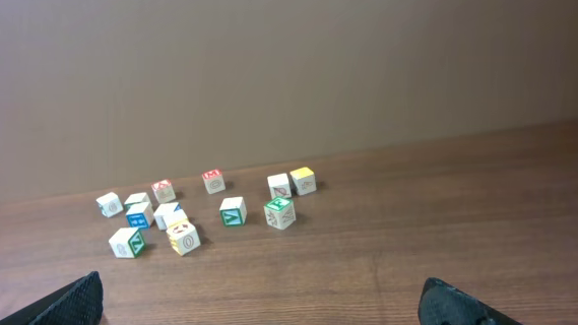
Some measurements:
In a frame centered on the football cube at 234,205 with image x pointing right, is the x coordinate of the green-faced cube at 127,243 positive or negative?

Negative

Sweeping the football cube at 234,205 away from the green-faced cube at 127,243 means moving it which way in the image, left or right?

Right

